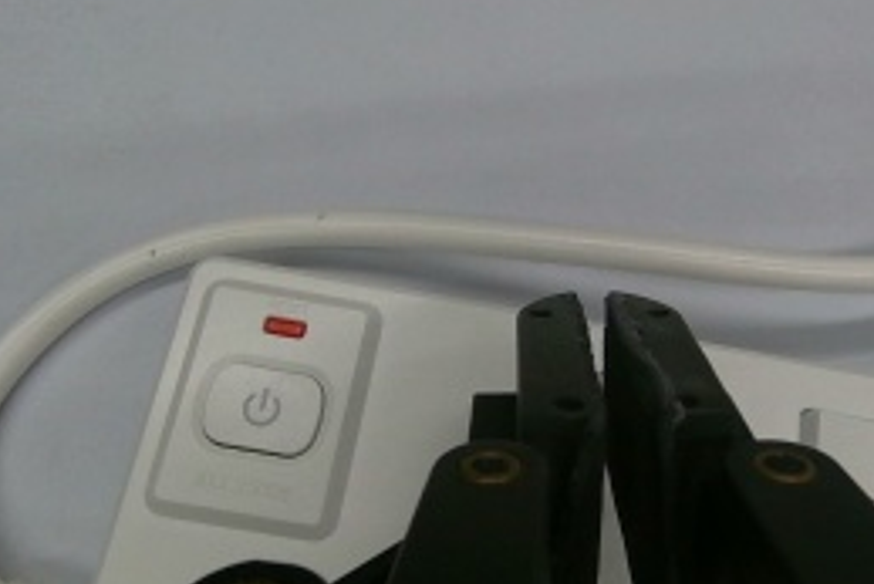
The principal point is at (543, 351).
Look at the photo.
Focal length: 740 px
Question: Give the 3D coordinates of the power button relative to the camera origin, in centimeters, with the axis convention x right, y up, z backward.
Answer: (-4.4, -1.0, -11.4)

